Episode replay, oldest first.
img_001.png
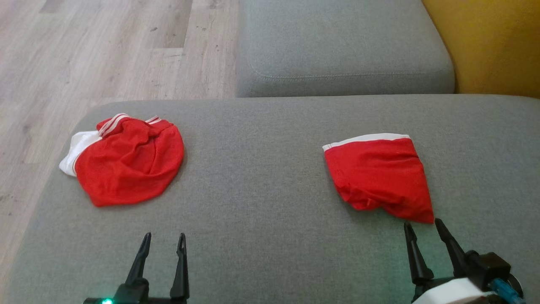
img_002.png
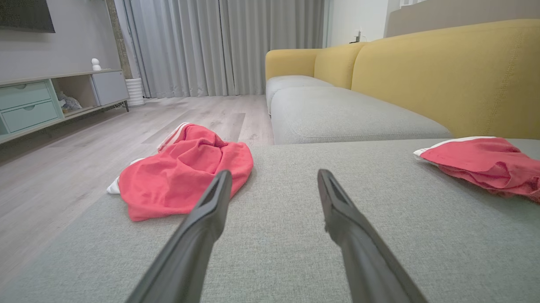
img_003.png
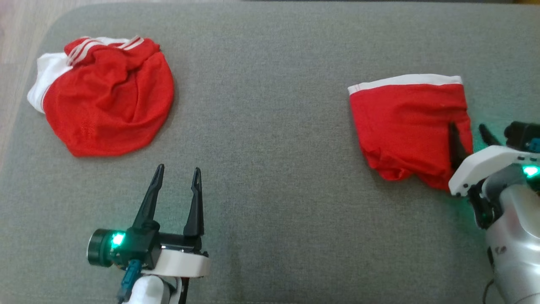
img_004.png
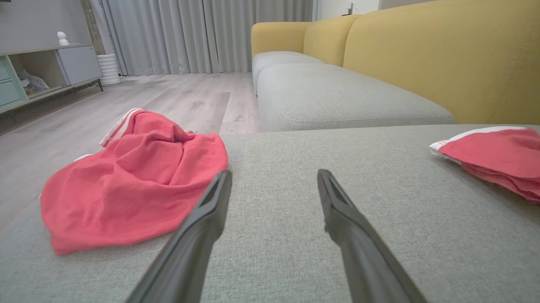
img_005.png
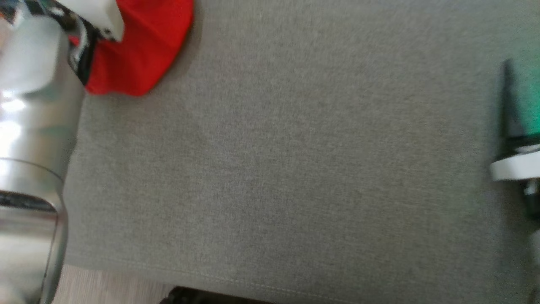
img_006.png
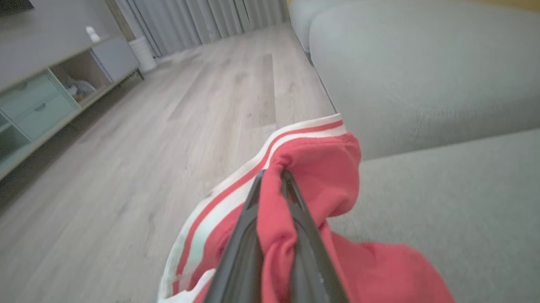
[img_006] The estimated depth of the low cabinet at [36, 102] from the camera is 1358mm.
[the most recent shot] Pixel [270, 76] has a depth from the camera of 1605mm.
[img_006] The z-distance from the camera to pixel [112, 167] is 1192mm.
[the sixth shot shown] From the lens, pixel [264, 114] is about 1216mm away.
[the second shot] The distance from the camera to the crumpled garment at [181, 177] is 281mm.
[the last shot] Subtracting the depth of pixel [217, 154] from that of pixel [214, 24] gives 2074mm.
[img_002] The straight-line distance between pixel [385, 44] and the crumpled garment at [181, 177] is 1408mm.
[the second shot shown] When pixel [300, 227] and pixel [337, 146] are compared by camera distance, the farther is pixel [337, 146].
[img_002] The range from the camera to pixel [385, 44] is 1245mm.
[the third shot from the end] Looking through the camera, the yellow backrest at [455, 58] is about 679mm away.
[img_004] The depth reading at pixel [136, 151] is 216mm.
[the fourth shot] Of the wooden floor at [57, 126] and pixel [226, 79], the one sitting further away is pixel [226, 79].
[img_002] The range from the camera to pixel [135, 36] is 3368mm.
